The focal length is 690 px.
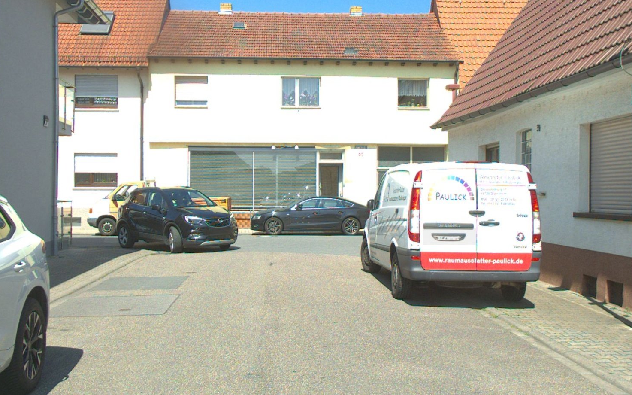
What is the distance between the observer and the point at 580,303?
9.77 m

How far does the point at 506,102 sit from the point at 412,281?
4941 millimetres

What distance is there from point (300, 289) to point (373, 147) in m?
18.1

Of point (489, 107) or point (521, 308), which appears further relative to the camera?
point (489, 107)

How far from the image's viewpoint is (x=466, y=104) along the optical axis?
689 inches

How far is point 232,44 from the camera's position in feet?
94.0

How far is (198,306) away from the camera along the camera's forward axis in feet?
29.7

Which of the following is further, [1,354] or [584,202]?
[584,202]

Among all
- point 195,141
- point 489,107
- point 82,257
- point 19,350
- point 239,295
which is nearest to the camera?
point 19,350

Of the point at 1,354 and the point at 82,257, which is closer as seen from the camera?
the point at 1,354

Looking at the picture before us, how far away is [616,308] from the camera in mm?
9385

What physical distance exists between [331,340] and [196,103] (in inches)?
878

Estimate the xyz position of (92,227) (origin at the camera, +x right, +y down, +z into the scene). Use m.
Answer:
(-8.92, 1.15, 27.43)

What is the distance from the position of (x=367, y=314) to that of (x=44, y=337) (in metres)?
4.20

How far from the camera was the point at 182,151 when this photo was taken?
2766 centimetres

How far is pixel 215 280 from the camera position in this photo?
461 inches

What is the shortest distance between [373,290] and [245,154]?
59.1ft

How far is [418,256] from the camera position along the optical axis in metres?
9.18

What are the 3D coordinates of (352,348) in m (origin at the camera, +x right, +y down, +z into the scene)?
(0.35, 1.40, 6.75)

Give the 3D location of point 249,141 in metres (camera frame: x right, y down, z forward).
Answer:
(-2.67, -2.14, 27.72)

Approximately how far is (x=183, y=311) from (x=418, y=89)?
2151 cm

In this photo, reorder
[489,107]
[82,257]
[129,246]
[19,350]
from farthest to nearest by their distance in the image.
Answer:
[129,246] → [82,257] → [489,107] → [19,350]

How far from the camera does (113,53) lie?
1089 inches
